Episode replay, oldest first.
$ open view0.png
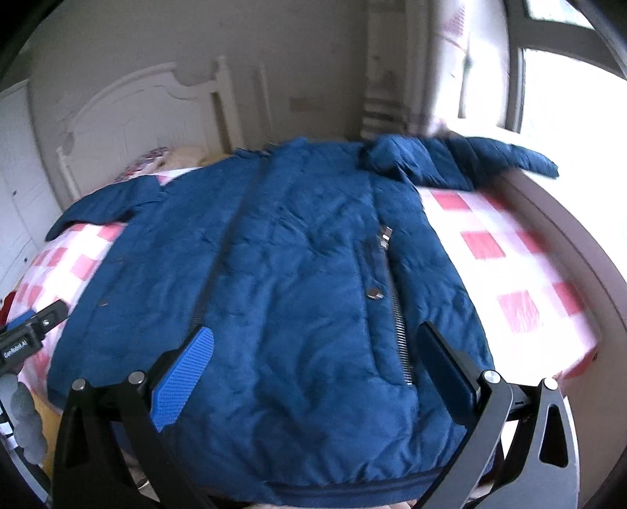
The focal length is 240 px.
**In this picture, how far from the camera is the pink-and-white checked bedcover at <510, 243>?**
Roughly 26.4cm from the viewpoint.

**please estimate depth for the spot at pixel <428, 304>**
It's roughly 19.2cm from the lens.

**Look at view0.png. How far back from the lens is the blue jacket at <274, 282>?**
The camera is 22.7cm from the blue jacket at <274, 282>.

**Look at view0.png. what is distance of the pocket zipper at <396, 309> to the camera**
Estimated at 19.7cm.

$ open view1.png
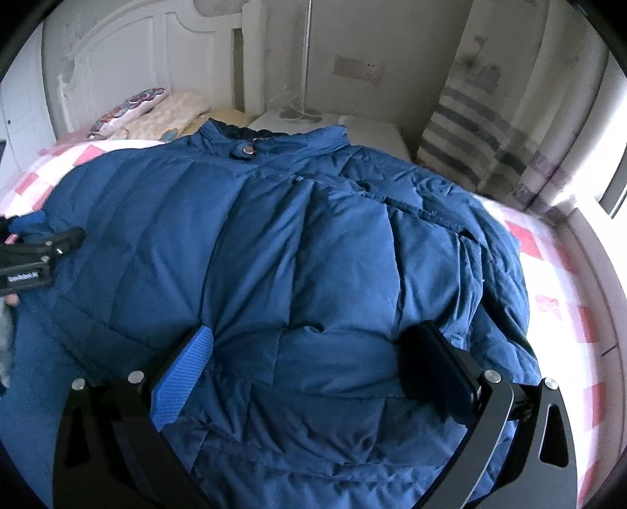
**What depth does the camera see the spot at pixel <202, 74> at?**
It's 68.5cm away.

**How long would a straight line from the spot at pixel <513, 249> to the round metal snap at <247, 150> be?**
Around 26.3cm, point to point.

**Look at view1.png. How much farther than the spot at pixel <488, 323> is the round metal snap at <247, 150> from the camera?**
The round metal snap at <247, 150> sits 11.0cm further back.

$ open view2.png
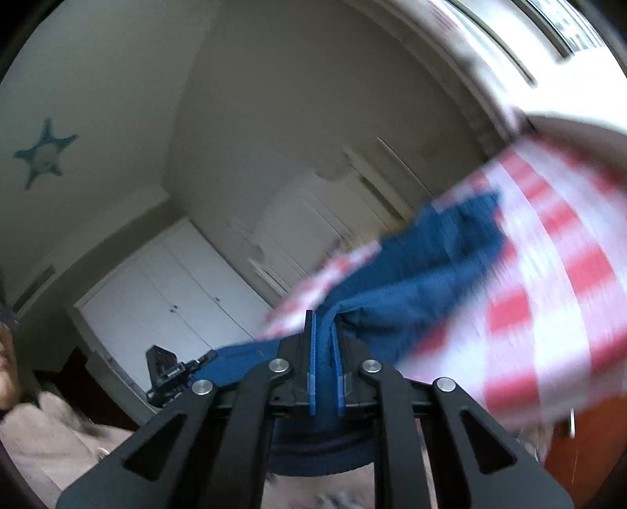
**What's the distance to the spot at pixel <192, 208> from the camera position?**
Approximately 252.7cm.

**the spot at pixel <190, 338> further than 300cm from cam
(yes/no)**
no

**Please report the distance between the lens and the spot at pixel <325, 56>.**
Somewhere near 105.0cm.

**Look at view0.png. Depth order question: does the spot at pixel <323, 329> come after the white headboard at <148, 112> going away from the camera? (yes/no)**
no

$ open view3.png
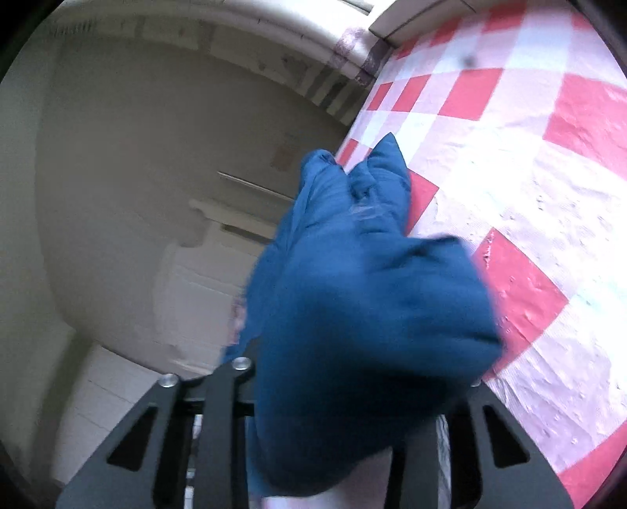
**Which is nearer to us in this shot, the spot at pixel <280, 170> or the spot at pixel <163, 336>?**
The closer one is the spot at pixel <280, 170>.

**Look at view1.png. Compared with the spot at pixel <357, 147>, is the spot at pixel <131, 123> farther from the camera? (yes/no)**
yes

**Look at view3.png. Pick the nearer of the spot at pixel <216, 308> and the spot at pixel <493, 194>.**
the spot at pixel <493, 194>

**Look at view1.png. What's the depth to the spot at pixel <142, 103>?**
Maybe 57.5cm.

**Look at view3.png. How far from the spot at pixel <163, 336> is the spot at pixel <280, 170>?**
Just about 158.9cm.

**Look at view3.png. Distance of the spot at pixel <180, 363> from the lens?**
Approximately 180.9cm.

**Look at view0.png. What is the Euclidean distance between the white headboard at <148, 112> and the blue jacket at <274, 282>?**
140.1cm or so.

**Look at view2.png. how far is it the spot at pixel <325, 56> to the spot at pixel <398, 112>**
That's roughly 55.5cm.

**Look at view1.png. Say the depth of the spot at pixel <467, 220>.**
It's roughly 15.6cm from the lens.

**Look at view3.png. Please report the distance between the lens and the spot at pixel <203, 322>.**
Around 150.3cm.

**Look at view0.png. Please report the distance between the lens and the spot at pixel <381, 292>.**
I'd estimate 21.1cm.

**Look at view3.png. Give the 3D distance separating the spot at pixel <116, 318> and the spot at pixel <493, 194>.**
Roughly 236.2cm in a straight line.

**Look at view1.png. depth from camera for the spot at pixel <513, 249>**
I'd say 14.9cm.

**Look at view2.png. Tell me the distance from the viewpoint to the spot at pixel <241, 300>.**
It's 252.3cm away.

